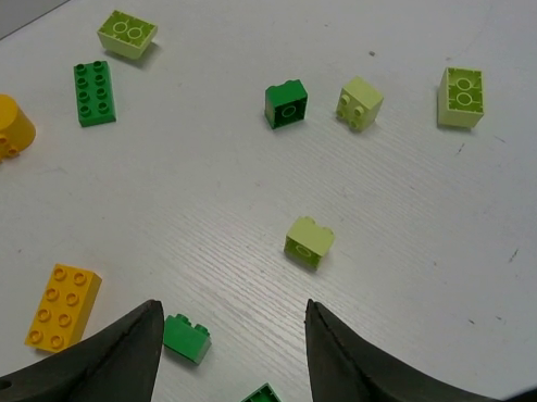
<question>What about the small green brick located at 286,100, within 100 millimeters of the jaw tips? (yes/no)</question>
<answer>No</answer>
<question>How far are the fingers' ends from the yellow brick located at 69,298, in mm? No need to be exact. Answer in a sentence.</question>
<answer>The distance separating the yellow brick located at 69,298 from the fingertips is 210 millimeters.</answer>
